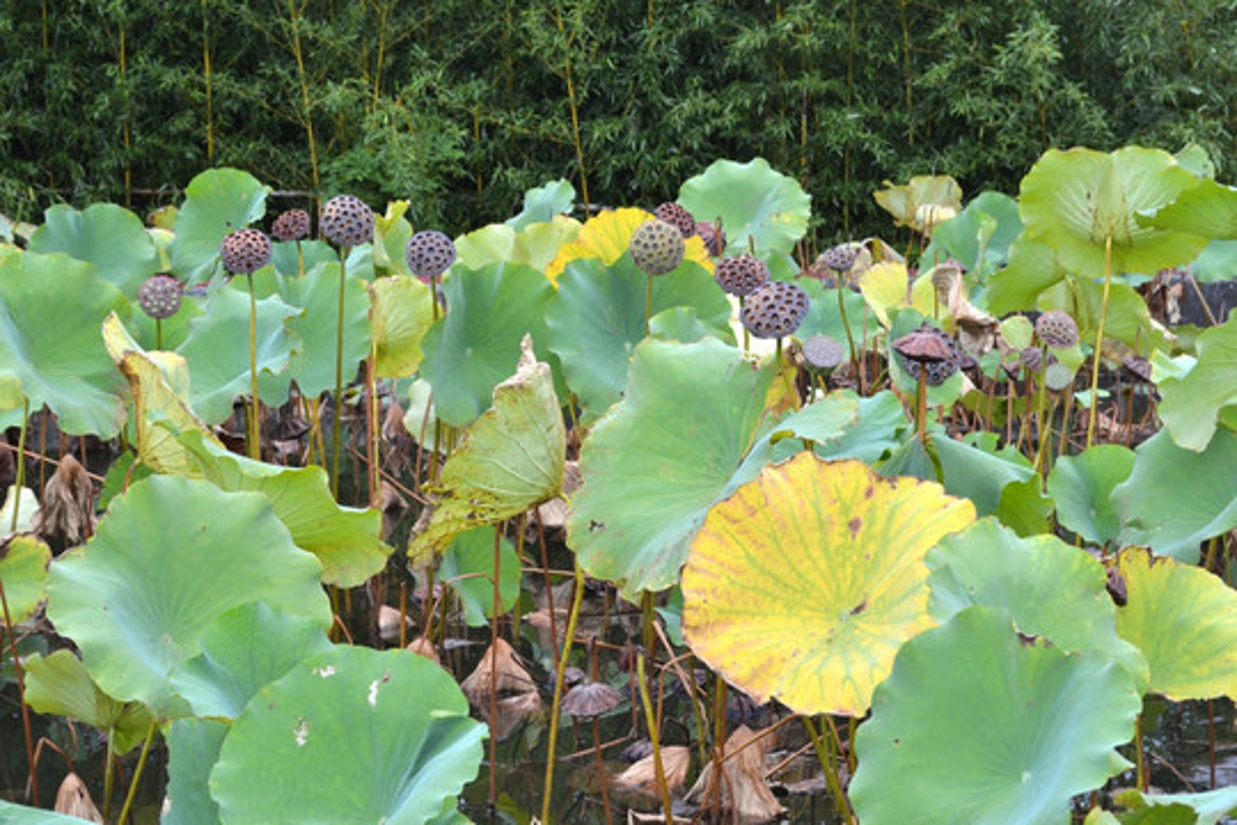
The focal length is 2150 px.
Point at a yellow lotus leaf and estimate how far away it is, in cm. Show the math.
Position in the image: (814, 580)
Opposite edges: (708, 663), (938, 484)
Span in the image = √((938 - 708)² + (663 - 484)²) = 291 px
Actual span ≈ 36.0 cm
Depth = focal length × actual span / span in the image = 2150 × 36.0 / 291 = 266.0 cm
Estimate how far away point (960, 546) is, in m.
2.598
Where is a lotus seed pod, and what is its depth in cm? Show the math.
Position in the image: (775, 310)
Opposite edges: (741, 321), (807, 296)
Span in the image = √((807 - 741)² + (321 - 296)²) = 71 px
Actual span ≈ 10.1 cm
Depth = focal length × actual span / span in the image = 2150 × 10.1 / 71 = 305.8 cm
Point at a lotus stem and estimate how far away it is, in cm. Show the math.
Position in the image: (1100, 342)
Opposite edges: (1089, 448), (1112, 237)
Span in the image = √((1112 - 1089)² + (448 - 237)²) = 212 px
Actual span ≈ 37.3 cm
Depth = focal length × actual span / span in the image = 2150 × 37.3 / 212 = 378.3 cm
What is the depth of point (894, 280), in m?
4.361
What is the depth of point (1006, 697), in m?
2.425
